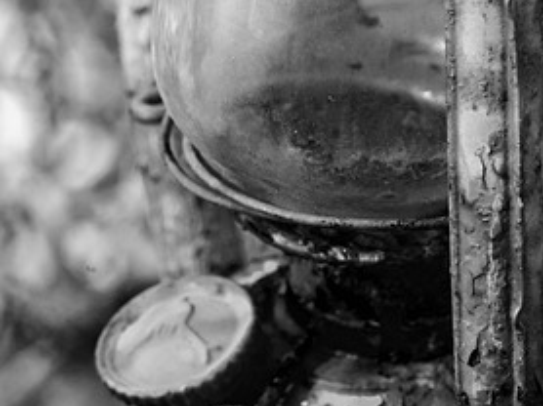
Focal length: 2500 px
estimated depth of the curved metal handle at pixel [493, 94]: 52.1 centimetres.
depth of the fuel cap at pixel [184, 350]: 62.9 centimetres.
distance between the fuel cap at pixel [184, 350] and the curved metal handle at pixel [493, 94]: 14.9 centimetres.
